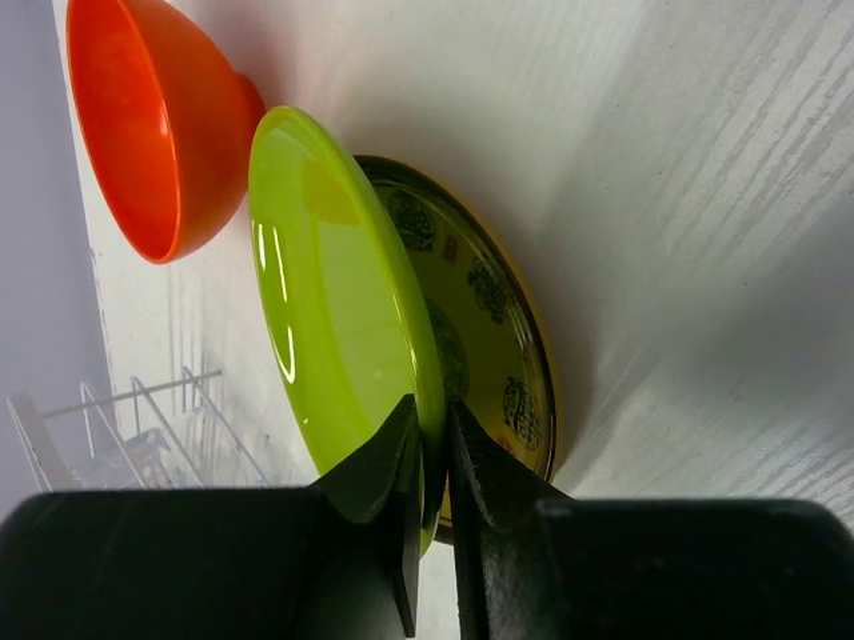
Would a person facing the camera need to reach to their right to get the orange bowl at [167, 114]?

yes

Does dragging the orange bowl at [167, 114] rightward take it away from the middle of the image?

no

